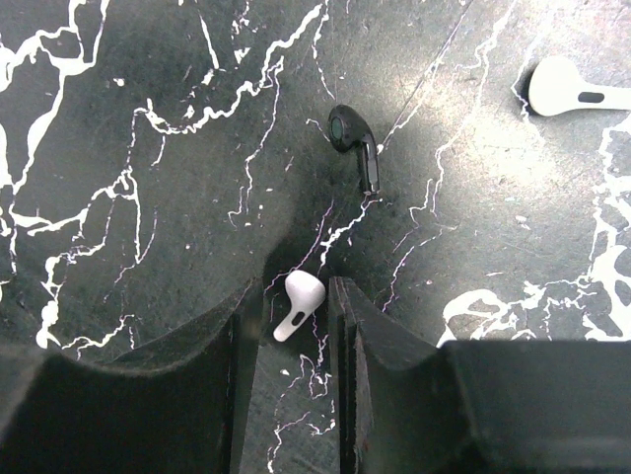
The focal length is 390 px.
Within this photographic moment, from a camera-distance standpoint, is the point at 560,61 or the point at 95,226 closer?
the point at 560,61

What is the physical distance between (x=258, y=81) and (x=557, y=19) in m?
0.10

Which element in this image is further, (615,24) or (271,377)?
(271,377)

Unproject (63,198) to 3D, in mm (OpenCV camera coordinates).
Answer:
(-113, -19, 172)

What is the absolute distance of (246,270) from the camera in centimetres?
16.0

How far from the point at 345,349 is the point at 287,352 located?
80 mm

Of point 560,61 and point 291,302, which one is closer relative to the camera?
point 560,61

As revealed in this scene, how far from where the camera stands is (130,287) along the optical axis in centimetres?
17.5

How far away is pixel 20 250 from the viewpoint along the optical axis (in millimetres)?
184

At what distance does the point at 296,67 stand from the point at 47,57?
0.11 m

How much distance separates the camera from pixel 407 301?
149mm

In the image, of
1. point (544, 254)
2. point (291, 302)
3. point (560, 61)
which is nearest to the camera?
point (560, 61)

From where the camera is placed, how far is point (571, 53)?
0.12 metres

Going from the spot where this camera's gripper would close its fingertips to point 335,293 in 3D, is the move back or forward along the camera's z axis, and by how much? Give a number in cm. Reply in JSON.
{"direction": "back", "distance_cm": 2.9}

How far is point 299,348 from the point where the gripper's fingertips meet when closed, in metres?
0.03

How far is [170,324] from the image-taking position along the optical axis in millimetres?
175

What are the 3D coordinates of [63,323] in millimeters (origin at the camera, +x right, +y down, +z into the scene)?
(-124, 41, 189)

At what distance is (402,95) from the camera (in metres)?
0.13

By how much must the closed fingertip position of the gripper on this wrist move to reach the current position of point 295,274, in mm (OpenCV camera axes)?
(0, -4, 0)

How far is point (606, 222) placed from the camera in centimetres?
12.8

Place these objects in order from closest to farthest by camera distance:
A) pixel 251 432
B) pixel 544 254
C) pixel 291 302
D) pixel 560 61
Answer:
pixel 560 61 → pixel 544 254 → pixel 291 302 → pixel 251 432

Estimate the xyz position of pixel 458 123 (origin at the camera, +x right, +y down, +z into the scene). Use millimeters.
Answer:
(48, -39, 131)

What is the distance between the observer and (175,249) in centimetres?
16.5

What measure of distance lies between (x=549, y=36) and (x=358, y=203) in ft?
0.26

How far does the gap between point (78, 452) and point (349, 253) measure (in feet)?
0.39

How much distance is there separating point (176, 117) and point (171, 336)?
0.10m

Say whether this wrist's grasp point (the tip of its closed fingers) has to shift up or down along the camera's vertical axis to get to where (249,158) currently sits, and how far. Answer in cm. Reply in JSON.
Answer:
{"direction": "up", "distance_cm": 4.8}
